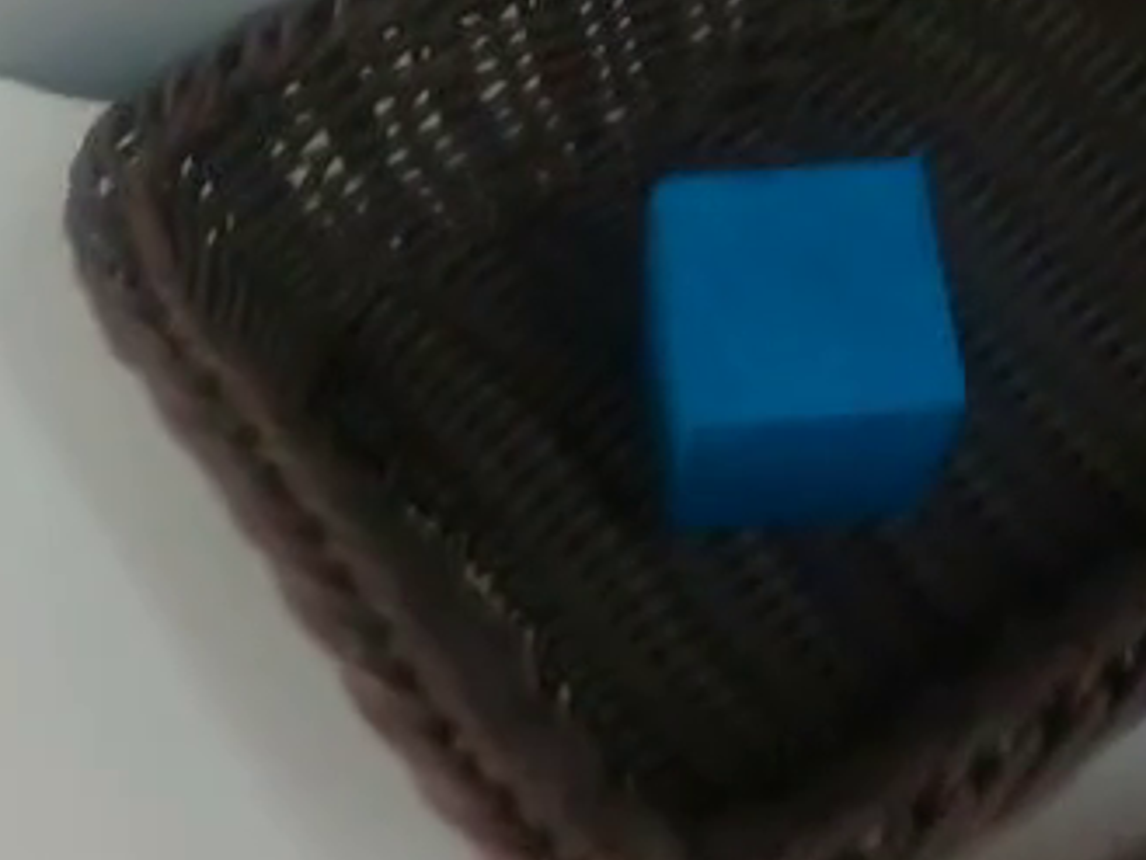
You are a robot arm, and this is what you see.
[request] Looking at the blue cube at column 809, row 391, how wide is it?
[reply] 0.052m
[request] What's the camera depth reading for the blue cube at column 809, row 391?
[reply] 0.361m
